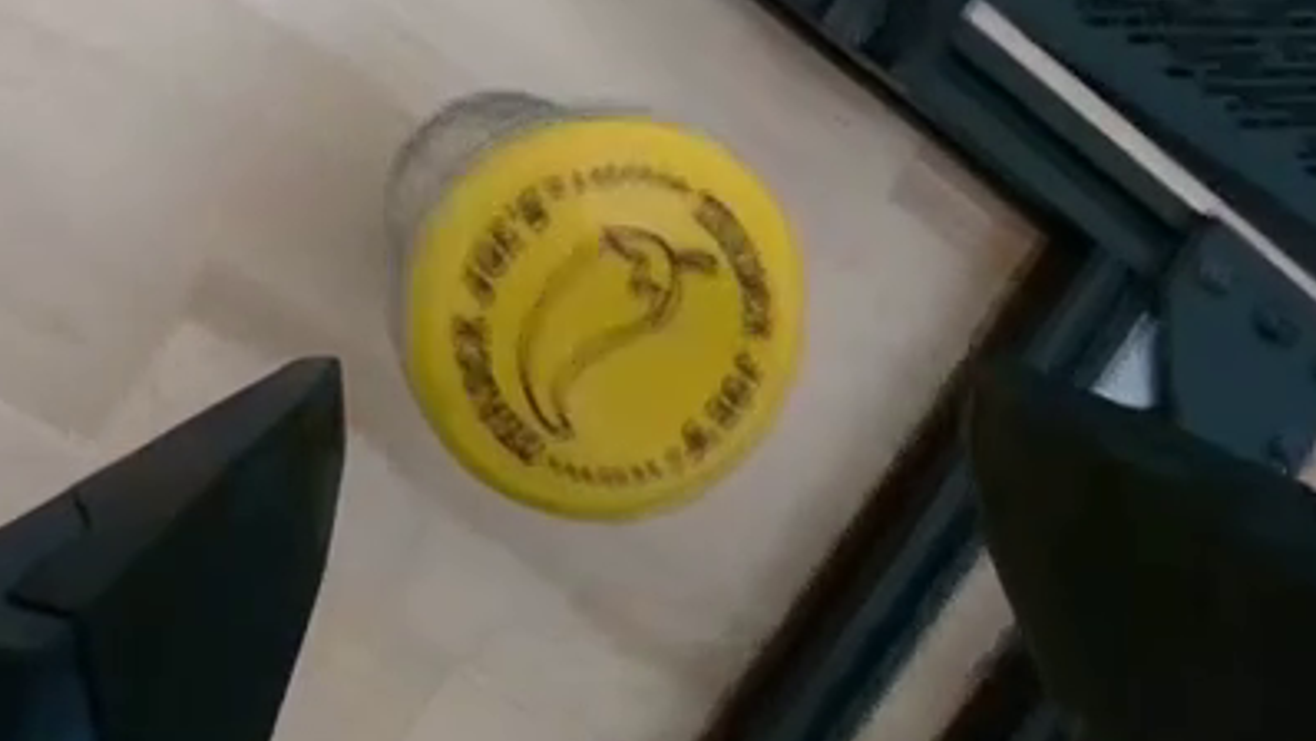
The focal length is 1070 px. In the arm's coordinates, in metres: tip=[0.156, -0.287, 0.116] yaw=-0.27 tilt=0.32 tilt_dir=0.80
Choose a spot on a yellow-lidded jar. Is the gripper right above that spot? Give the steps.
Yellow-lidded jar: pixel (600, 269)
Spot straight below the gripper: (621, 365)
Gap right in the picture ≈ -0.003 m
Gap up in the picture ≈ 0.011 m
Picture right, in the arm's axes = (cos(yaw), sin(yaw)) = (cos(-0.27), sin(-0.27)) = (0.964, -0.267)
Picture up, in the arm's axes = (-sin(yaw), cos(yaw)) = (0.267, 0.964)
Move = gap right · picture right + gap up · picture up = -0.003 · (0.964, -0.267) + 0.011 · (0.267, 0.964) = (0.000, 0.011) m
New position = tip + move = (0.156, -0.287) + (0.000, 0.011) = (0.156, -0.276) m
Distance to move = √(0.000² + 0.011²) = 0.011 m
Lined up (within 0.02 m)? 0.011 < 0.02, so yes
